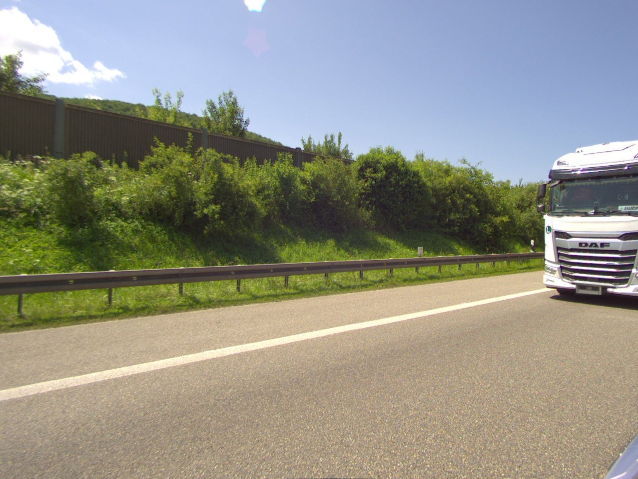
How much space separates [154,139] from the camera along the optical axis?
50.6 feet

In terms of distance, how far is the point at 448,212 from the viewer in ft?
69.3

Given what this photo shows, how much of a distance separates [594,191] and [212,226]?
1070cm

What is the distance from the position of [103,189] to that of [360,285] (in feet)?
26.2

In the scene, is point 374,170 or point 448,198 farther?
point 448,198

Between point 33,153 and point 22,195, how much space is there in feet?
11.0

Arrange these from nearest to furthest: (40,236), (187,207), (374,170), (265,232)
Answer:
(40,236) < (187,207) < (265,232) < (374,170)

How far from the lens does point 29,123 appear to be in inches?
512

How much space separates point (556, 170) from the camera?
961 cm

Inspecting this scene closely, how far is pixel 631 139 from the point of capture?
881cm

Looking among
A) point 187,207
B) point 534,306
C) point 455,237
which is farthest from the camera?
point 455,237

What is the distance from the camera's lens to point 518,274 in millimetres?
15240

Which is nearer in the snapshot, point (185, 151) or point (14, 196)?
point (14, 196)

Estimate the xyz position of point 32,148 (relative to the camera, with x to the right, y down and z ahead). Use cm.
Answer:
(-919, -282, 1310)

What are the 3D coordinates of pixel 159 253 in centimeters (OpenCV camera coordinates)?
(-442, 38, 1118)

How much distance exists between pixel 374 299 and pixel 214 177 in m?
6.54

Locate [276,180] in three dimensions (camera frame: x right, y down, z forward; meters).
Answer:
(-1.69, -2.26, 15.88)

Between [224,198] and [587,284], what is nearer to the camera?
[587,284]

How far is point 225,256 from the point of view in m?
12.2

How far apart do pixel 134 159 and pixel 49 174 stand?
512 cm

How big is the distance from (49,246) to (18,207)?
1464mm

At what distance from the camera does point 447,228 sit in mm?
20968

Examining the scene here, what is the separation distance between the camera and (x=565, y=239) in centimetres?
928
